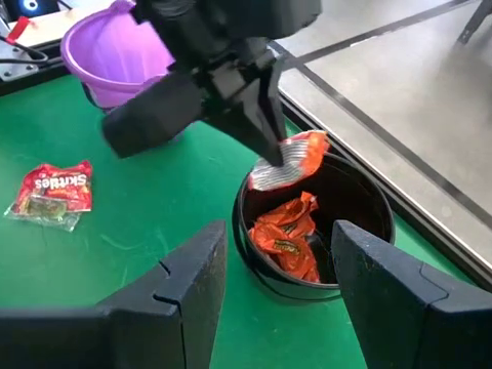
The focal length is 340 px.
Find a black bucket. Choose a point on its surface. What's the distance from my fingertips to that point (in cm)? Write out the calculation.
Where the fingertips would meet: at (288, 239), depth ≈ 10.9 cm
Black bucket: at (353, 201), depth ≈ 36.0 cm
Ahead = object depth - fingertip depth = 36.0 - 10.9 = 25.1 cm
Right of the fingertips ≈ 9.4 cm
Down from the fingertips ≈ 0.2 cm
Total distance = √(ahead² + right² + down²) = √(25.1² + 9.4² + 0.2²) = 26.8 cm
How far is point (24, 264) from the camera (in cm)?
35.4
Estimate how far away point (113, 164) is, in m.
0.445
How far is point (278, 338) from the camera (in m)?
0.346
